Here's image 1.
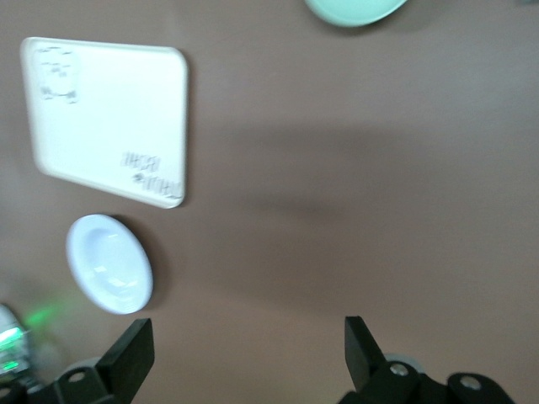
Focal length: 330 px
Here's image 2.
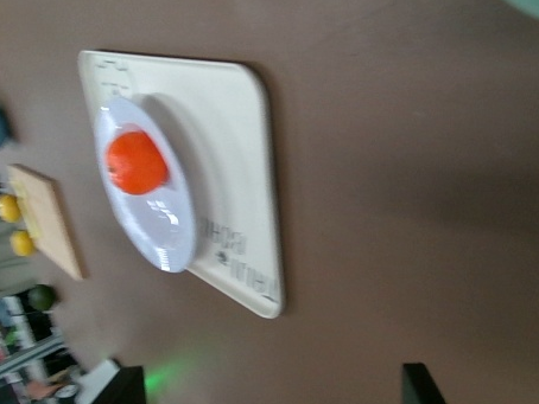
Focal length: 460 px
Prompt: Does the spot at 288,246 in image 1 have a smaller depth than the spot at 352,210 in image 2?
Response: no

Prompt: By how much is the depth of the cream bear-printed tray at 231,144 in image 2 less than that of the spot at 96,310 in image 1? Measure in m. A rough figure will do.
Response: 0.33

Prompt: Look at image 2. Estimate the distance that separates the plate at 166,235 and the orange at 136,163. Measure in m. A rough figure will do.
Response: 0.14

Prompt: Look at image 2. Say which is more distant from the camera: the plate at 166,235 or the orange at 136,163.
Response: plate

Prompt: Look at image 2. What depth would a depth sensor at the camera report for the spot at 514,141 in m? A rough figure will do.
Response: 0.25

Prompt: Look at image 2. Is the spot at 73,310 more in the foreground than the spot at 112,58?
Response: no

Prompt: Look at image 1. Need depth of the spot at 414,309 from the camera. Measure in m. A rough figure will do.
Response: 0.46

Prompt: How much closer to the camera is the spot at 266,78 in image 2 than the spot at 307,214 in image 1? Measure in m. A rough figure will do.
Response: 0.10

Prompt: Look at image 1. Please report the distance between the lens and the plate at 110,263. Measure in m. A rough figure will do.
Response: 0.69

